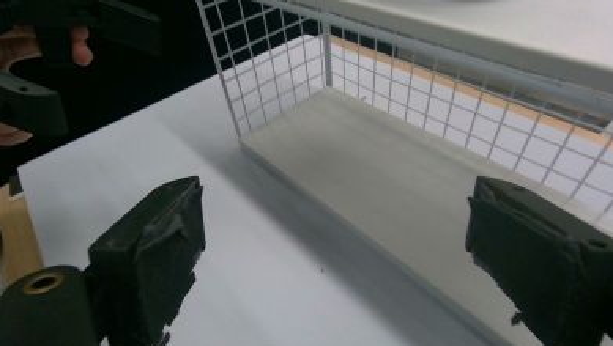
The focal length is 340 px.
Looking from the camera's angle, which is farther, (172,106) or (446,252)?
(172,106)

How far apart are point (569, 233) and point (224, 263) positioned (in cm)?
28.2

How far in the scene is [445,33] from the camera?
0.146 meters

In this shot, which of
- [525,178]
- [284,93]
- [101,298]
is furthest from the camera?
[284,93]

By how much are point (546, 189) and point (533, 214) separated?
28.6 centimetres

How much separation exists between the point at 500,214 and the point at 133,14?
232mm

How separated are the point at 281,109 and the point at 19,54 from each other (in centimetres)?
27.0

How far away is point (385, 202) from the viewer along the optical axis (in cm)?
31.6

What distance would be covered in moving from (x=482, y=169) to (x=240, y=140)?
0.264 meters

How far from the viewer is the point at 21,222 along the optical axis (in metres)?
0.392

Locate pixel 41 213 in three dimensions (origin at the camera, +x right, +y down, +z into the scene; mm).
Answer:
(-295, 45, 378)

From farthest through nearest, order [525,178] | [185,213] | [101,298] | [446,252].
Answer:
[525,178] → [446,252] → [185,213] → [101,298]

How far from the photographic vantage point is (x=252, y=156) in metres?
0.407

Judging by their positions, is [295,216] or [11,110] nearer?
[11,110]

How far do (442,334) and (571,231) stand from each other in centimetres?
21.4

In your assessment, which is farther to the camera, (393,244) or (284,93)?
(284,93)

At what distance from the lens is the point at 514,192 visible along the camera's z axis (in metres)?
0.081

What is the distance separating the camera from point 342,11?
182mm

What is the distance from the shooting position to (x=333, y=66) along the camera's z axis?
0.533 m

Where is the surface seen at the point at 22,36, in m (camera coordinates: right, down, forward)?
(-0.181, -0.087, 0.218)

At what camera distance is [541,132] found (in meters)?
0.384

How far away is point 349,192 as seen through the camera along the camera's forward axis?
0.330m

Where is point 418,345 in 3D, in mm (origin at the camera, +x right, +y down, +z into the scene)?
(80, 124, 243)
